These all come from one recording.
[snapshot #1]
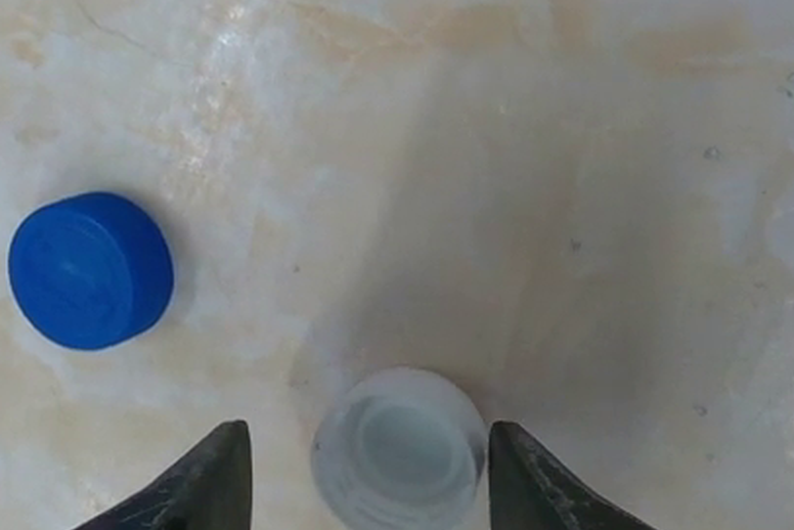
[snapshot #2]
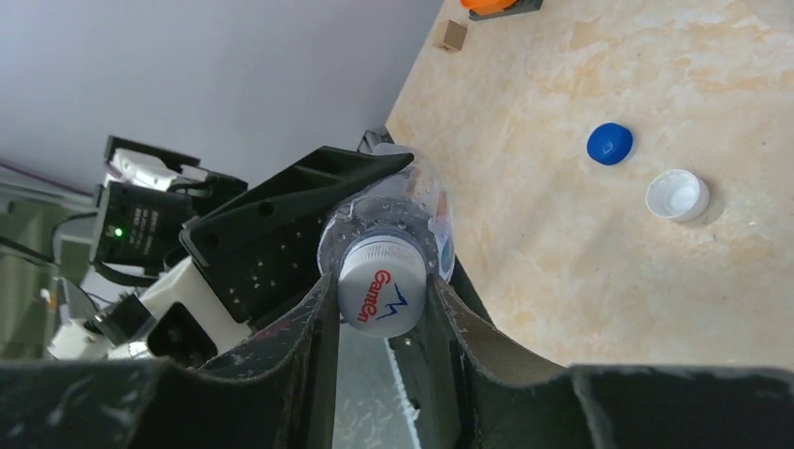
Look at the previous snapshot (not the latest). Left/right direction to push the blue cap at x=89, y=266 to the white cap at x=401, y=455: right.
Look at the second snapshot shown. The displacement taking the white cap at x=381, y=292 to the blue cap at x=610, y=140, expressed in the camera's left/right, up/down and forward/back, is 162 millimeters to the right, 85 millimeters up and 160 millimeters forward.
